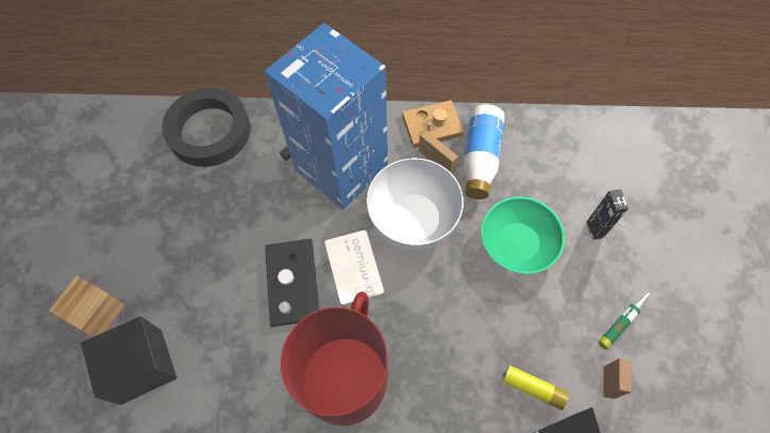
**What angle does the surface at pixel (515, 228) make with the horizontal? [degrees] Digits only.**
1

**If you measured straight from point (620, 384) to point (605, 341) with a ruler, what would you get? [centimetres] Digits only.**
7

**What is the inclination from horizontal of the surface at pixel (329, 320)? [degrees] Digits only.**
89

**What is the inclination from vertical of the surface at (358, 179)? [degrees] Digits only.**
0

